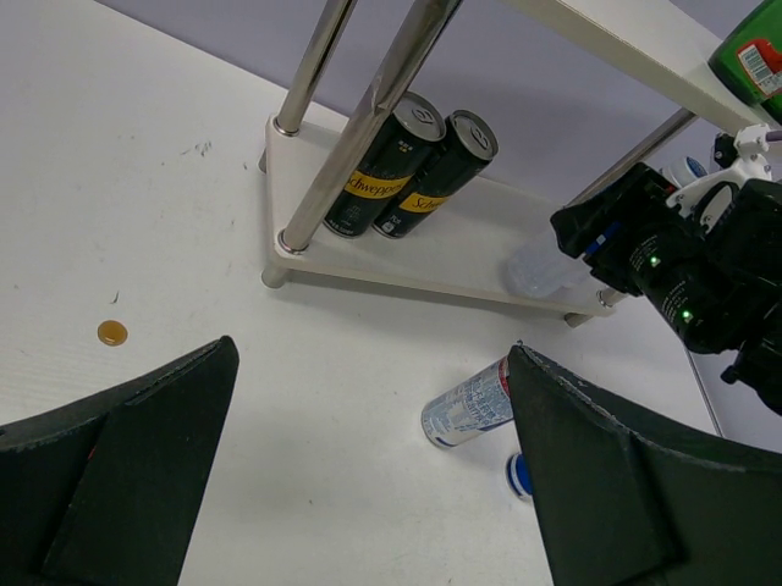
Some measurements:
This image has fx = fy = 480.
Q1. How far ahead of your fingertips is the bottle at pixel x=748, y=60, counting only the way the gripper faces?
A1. 0.318m

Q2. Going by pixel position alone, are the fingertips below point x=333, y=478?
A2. No

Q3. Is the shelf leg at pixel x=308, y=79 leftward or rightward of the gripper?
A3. Left

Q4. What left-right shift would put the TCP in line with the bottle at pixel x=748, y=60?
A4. 0.295m to the right

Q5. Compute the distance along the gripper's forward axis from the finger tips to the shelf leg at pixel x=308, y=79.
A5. 0.387m

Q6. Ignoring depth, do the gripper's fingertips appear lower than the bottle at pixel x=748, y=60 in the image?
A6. Yes

